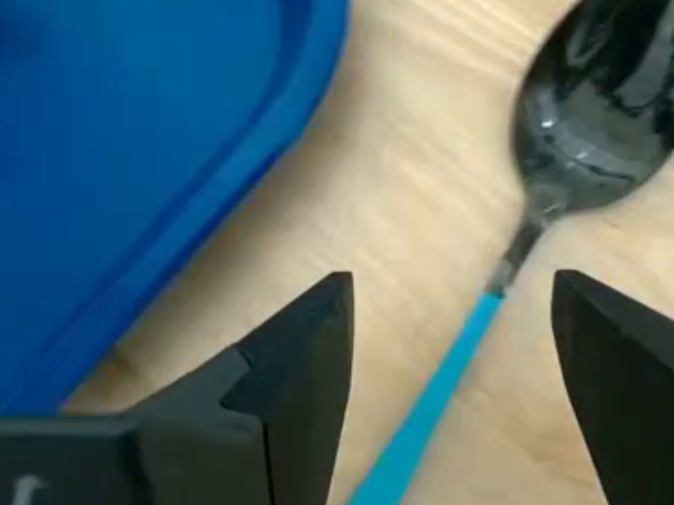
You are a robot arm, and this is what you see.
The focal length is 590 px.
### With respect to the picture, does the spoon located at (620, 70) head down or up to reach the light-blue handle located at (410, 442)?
Down.

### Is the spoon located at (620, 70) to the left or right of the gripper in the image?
Right.

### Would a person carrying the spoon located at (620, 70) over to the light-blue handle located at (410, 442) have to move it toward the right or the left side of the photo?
Left.

